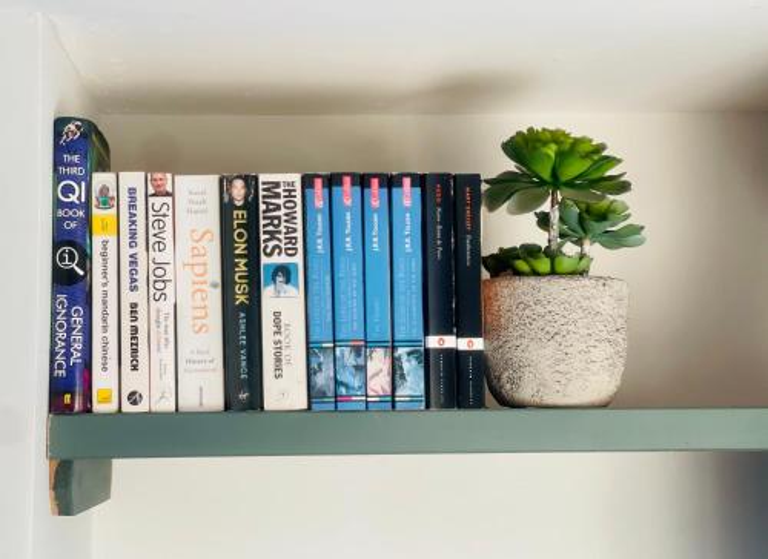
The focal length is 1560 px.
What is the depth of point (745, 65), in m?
1.426
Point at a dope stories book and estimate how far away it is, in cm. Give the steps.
Location: (283, 291)
Edges: (280, 174), (286, 407)
Size in the image = √((286 - 280)² + (407 - 174)²) = 233 px
Physical size ≈ 19.6 cm
Distance from the camera = focal length · physical size / size in the image = 1560 · 19.6 / 233 = 131.2 cm
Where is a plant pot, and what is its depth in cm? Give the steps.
Location: (555, 340)
Edges: (486, 340), (625, 338)
Size in the image = √((625 - 486)² + (340 - 338)²) = 139 px
Physical size ≈ 11.9 cm
Distance from the camera = focal length · physical size / size in the image = 1560 · 11.9 / 139 = 133.6 cm
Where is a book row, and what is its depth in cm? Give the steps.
Location: (261, 287)
Edges: (52, 278), (480, 300)
Size in the image = √((480 - 52)² + (300 - 278)²) = 429 px
Physical size ≈ 35.9 cm
Distance from the camera = focal length · physical size / size in the image = 1560 · 35.9 / 429 = 130.5 cm
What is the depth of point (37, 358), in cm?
125.5
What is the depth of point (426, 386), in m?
1.318
